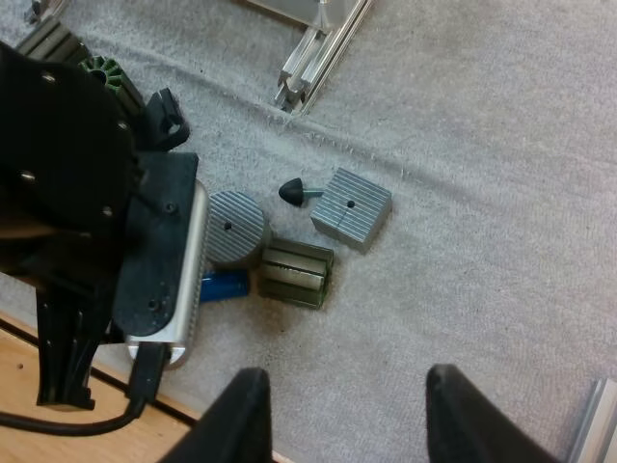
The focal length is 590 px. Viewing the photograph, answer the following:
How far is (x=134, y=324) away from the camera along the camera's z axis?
0.809ft

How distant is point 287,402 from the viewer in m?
0.373

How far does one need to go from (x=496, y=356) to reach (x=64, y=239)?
0.262 metres

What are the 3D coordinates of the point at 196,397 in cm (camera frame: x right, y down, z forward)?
(-7.7, 10.1, 37.9)

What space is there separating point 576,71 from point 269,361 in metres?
0.293

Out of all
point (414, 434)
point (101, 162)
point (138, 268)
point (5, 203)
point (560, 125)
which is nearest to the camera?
point (5, 203)

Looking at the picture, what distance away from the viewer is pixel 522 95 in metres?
0.416

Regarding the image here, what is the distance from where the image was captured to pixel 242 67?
1.450ft

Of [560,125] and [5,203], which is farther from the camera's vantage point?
[560,125]

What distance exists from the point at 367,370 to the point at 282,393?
0.056m

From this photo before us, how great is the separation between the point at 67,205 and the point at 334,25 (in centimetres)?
27.1

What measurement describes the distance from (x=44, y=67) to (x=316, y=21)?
0.852 feet

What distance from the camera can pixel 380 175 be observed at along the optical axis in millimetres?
409

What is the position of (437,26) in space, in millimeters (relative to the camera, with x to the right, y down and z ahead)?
(90, -159, 438)

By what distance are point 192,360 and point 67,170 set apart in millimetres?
213

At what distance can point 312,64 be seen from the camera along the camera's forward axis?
413 millimetres

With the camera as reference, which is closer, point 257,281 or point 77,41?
point 257,281

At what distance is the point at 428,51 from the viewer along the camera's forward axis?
43.3 centimetres

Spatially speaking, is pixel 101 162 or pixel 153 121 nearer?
pixel 101 162

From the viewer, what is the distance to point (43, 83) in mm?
189

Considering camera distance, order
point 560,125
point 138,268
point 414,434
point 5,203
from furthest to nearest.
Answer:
point 560,125 > point 414,434 > point 138,268 > point 5,203

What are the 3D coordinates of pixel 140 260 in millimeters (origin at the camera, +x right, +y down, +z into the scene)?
(-75, 8, 251)

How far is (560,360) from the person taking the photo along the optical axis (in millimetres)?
365
